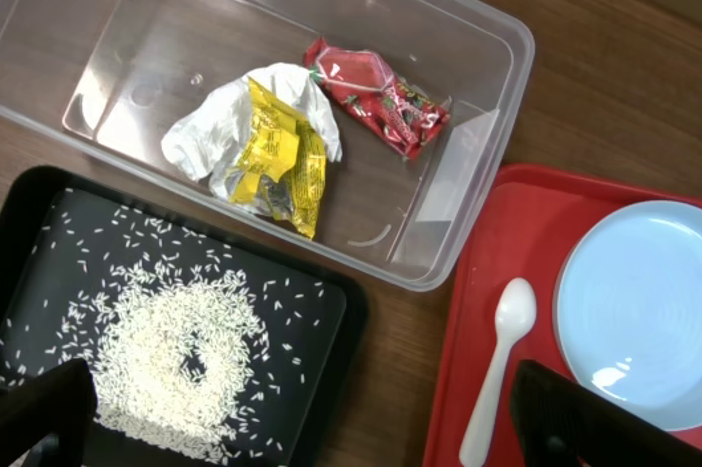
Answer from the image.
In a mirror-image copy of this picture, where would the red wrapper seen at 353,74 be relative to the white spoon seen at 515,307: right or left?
right
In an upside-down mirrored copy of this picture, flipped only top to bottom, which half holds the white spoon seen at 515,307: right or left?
right
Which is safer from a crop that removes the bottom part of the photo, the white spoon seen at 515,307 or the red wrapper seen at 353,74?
the red wrapper
